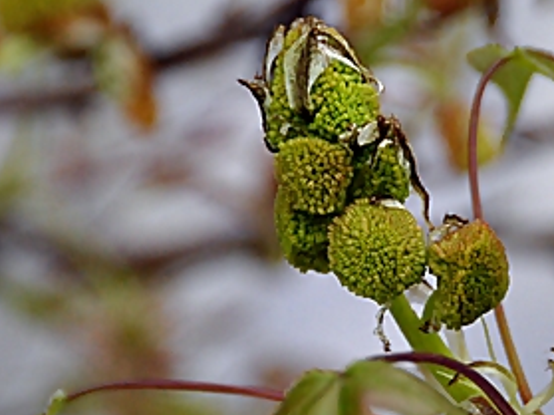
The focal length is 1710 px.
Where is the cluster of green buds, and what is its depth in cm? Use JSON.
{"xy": [362, 185], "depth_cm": 14.9}
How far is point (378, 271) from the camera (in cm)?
14.6
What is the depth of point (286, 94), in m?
0.15
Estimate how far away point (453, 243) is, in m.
0.15
